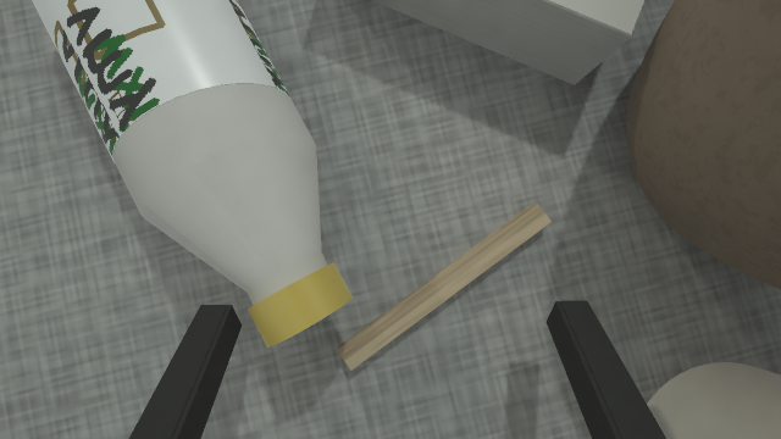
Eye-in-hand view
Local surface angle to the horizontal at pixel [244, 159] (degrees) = 34
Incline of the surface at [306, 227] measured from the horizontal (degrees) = 63
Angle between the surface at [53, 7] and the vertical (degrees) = 57
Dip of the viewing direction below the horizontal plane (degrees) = 86
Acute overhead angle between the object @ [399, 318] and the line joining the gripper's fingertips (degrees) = 35
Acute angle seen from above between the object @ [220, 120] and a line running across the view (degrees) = 61
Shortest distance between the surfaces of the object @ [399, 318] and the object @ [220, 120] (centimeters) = 2
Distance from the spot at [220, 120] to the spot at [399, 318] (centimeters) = 9
